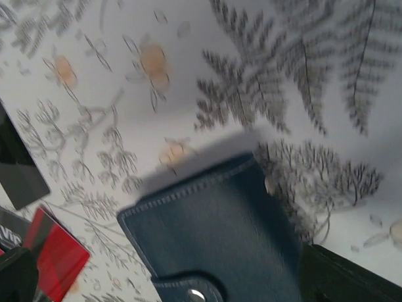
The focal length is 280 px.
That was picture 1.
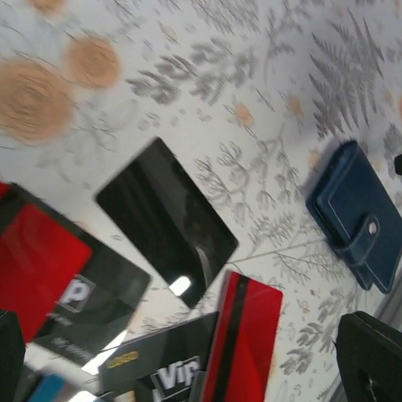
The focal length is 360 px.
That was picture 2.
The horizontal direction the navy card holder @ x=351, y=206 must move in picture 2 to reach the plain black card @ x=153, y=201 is left.
